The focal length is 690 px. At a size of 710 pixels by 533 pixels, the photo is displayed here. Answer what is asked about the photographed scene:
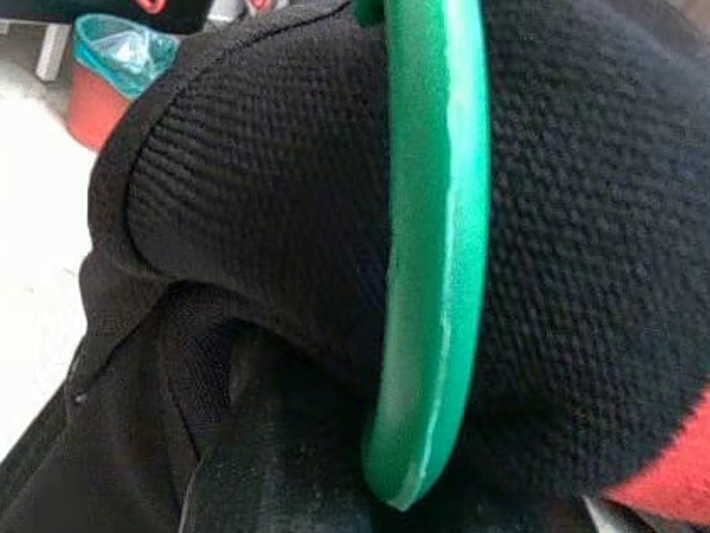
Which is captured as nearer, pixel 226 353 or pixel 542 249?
pixel 542 249

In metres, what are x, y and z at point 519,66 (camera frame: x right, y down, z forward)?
(0.014, -0.017, 0.058)

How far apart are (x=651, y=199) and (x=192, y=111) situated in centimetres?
4.5

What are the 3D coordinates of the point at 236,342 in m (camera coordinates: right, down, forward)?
(-0.014, 0.009, 0.081)

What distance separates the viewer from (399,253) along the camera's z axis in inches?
2.00

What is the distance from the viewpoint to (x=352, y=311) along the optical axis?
62 mm

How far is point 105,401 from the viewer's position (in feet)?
0.414

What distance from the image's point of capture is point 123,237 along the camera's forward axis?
8.1cm

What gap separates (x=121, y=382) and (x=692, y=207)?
9.8 cm

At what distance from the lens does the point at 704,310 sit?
0.059m

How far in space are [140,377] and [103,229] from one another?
0.041 metres

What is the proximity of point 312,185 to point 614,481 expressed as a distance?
1.48 inches

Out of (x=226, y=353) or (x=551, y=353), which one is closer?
(x=551, y=353)

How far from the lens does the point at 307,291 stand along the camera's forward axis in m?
0.064

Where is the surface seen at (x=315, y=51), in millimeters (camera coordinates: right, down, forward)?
(-4, -21, 67)

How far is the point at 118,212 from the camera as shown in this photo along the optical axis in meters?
0.079

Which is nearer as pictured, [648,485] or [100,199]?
[648,485]

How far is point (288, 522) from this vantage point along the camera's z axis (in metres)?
0.055

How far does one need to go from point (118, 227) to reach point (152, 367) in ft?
0.125

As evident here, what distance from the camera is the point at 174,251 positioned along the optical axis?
0.075 metres
